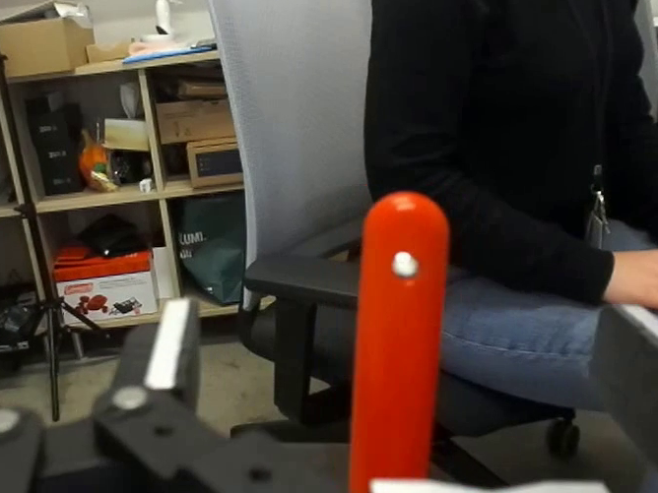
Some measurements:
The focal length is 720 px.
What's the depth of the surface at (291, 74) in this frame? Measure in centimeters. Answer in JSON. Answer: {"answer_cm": 118}
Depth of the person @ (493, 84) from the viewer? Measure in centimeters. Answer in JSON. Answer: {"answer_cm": 93}
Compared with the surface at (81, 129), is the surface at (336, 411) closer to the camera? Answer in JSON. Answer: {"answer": true}
